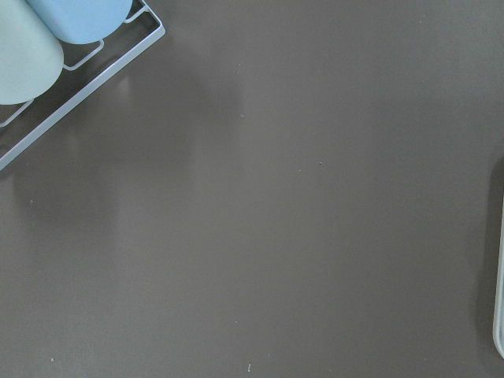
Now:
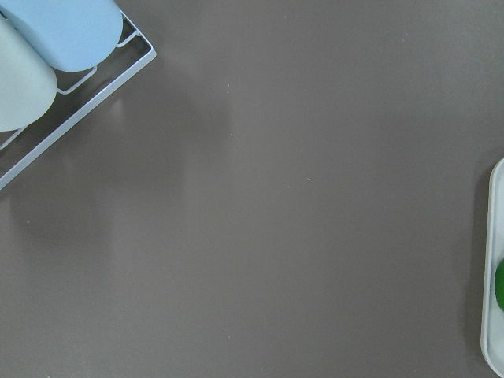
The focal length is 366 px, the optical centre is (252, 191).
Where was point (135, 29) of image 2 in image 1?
[144, 4]
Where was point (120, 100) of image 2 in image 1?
[127, 78]
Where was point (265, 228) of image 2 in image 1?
[275, 212]
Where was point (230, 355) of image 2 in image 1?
[237, 340]
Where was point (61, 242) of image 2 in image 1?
[65, 223]
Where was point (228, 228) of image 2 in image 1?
[237, 212]
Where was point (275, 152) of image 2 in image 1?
[286, 134]
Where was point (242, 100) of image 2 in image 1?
[253, 80]
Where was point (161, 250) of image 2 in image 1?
[167, 232]
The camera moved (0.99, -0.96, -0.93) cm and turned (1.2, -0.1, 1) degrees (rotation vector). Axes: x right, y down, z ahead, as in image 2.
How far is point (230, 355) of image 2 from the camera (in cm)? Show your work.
In image 1: (237, 340)
Lens distortion: small
Corrected for the turn = (237, 340) rotated by (-1.2, 0.1, -1) degrees = (240, 349)
Parallax in x = 240 - 230 = 10 px
Pixels from centre = 240 - 252 = -12 px
Depth = (focal length × move right - pixels from centre × move ahead) / parallax = (366 × 0.99 - (-12) × (-0.93)) / 10 = (362.34 - 11.16) / 10 = 351.18 / 10 = 35.1 cm
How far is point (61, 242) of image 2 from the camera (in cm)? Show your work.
In image 1: (65, 223)
Lens distortion: small
Corrected for the turn = (65, 223) rotated by (-1.2, 0.1, -1) degrees = (66, 234)
Parallax in y = 234 - 242 = -8 px, too small to triangulate
Depth by eye ≈ 36.8 cm
